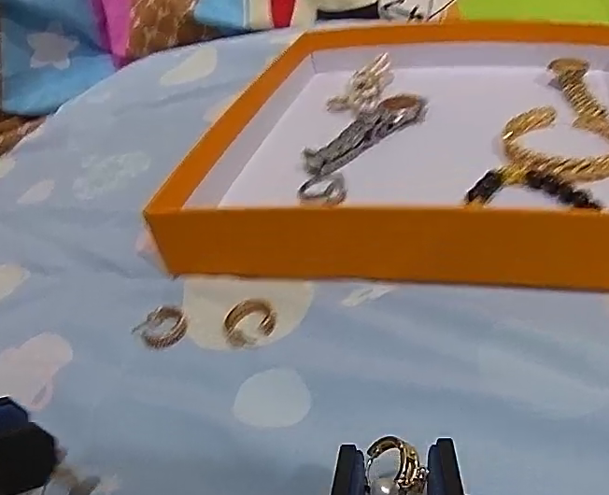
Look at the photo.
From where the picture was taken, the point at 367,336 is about 18.1 centimeters away.
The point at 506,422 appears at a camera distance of 14.3 centimeters.
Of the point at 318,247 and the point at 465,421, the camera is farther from the point at 318,247.
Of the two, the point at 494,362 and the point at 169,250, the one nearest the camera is the point at 494,362.
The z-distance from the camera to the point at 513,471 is 13.2 centimeters.
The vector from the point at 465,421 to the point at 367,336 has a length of 4.5 centimeters.
